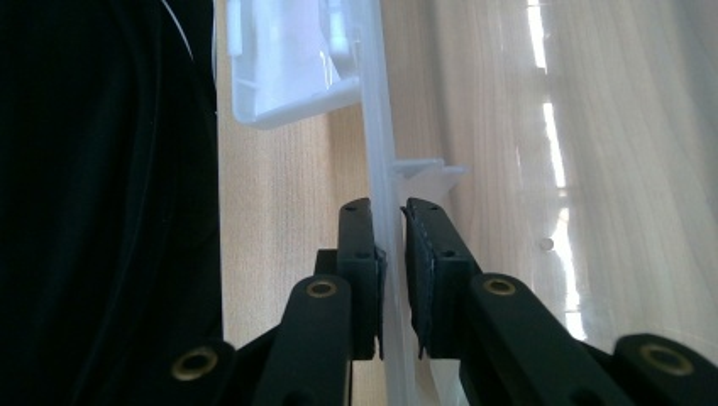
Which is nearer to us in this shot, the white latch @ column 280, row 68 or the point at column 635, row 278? white latch @ column 280, row 68
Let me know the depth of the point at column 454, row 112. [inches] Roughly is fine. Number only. 7
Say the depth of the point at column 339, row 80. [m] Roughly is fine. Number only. 0.10
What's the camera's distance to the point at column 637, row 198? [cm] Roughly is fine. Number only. 17
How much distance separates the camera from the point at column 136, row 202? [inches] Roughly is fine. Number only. 8
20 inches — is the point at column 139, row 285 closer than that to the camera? yes
